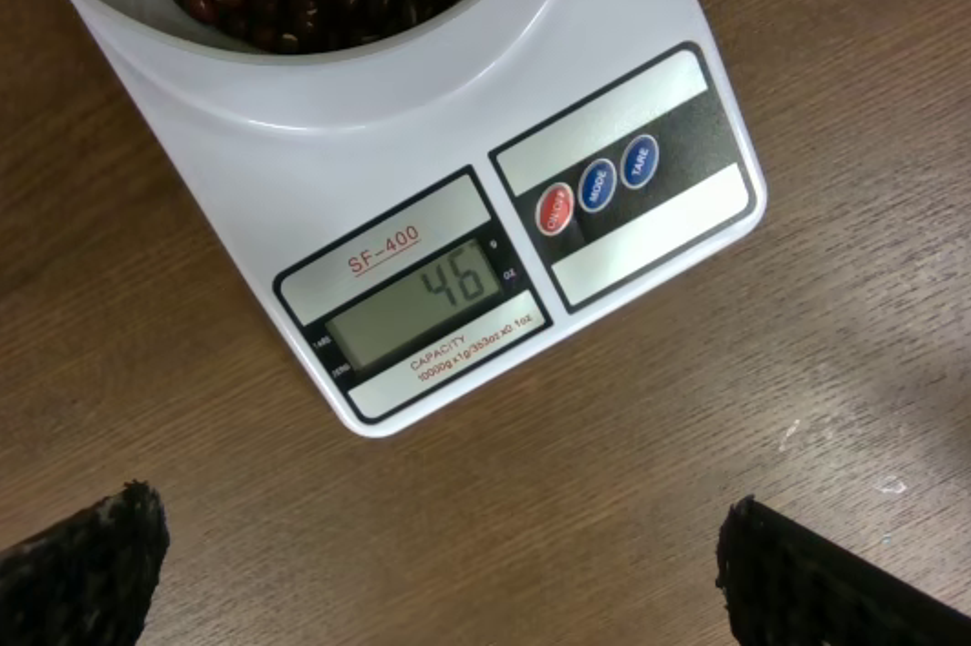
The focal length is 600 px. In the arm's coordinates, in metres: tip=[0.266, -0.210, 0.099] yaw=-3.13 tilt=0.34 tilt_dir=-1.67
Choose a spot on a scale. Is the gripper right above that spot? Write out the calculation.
Scale: pixel (466, 177)
Spot straight below the gripper: (439, 390)
Offset right in the picture: about 0.007 m
Offset up in the picture: about 0.065 m
Picture right, in the arm's axes = (cos(yaw), sin(yaw)) = (cos(-3.13), sin(-3.13)) = (-1.000, -0.012)
Picture up, in the arm's axes = (-sin(yaw), cos(yaw)) = (0.012, -1.000)
Move = offset right * picture right + offset up * picture up = 0.007 * (-1.000, -0.012) + 0.065 * (0.012, -1.000) = (-0.006, -0.065) m
Goal = tip + move = (0.266, -0.210) + (-0.006, -0.065) = (0.260, -0.275) m
Length of the move = sqrt((-0.006)^2 + (-0.065)^2) = 0.065 m
Lined up (within 0.02 m)? 0.065 >= 0.02, so no
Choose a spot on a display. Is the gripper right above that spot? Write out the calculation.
Display: pixel (449, 283)
Spot straight below the gripper: (439, 390)
Offset right in the picture: about 0.002 m
Offset up in the picture: about 0.034 m
Picture right, in the arm's axes = (cos(yaw), sin(yaw)) = (cos(-3.13), sin(-3.13)) = (-1.000, -0.012)
Picture up, in the arm's axes = (-sin(yaw), cos(yaw)) = (0.012, -1.000)
Move = offset right * picture right + offset up * picture up = 0.002 * (-1.000, -0.012) + 0.034 * (0.012, -1.000) = (-0.002, -0.034) m
Goal = tip + move = (0.266, -0.210) + (-0.002, -0.034) = (0.264, -0.244) m
Length of the move = sqrt((-0.002)^2 + (-0.034)^2) = 0.034 m
Lined up (within 0.02 m)? 0.034 >= 0.02, so no
